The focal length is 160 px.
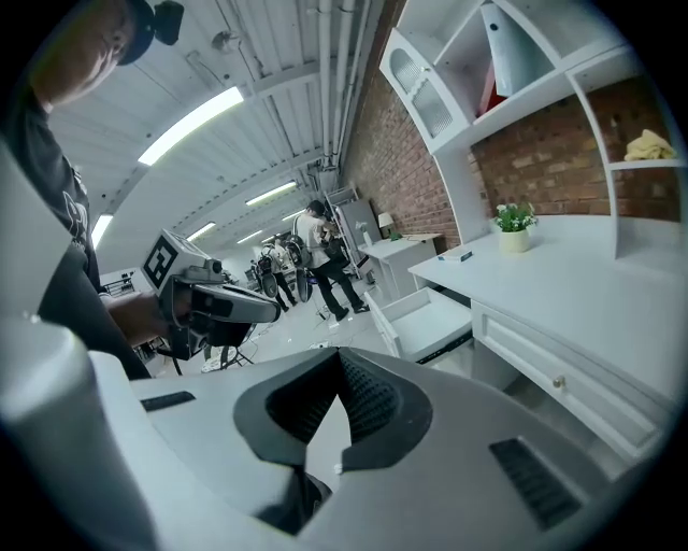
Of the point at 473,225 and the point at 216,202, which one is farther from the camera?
the point at 216,202

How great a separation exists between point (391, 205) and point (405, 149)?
0.86 m

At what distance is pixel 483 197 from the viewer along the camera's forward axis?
74.4 cm

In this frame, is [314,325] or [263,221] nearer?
[314,325]

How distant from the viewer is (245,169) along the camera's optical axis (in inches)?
99.79

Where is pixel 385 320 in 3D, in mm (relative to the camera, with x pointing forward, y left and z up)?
(506, -144, -161)

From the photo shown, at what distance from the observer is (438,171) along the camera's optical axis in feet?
3.40

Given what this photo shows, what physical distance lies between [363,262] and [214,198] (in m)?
3.49

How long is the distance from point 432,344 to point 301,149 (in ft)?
11.73

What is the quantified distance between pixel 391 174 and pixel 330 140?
146.2cm

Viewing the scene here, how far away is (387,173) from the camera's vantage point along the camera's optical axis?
178.3 cm

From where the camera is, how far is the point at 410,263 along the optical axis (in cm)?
134.7

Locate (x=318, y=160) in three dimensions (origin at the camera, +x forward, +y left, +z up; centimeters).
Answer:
(325.8, 50.7, 249.3)

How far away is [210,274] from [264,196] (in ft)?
12.24

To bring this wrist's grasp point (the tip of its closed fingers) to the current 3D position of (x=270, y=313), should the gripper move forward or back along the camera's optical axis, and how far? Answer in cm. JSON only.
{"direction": "forward", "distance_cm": 8.0}

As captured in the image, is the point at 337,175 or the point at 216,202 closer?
the point at 216,202

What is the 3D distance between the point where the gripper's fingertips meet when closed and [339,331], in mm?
1904

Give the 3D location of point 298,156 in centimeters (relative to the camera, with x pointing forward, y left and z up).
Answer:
(285.2, 87.0, 232.3)

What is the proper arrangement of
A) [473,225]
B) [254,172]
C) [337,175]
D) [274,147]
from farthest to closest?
[337,175]
[254,172]
[274,147]
[473,225]

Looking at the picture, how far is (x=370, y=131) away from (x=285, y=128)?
1.33 m

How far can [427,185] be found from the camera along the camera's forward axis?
1236 millimetres

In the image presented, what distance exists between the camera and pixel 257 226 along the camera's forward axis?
3.88 m

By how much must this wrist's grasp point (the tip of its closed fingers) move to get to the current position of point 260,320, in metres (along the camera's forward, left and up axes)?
(0.077, 0.092, -0.008)

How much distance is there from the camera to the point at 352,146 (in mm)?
2407

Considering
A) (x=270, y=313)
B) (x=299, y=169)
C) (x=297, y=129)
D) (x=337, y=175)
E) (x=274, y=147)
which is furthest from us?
(x=337, y=175)

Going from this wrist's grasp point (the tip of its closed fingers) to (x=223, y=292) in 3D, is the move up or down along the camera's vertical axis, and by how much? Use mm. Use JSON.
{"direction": "up", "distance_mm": 27}

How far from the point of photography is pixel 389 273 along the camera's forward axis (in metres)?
1.66
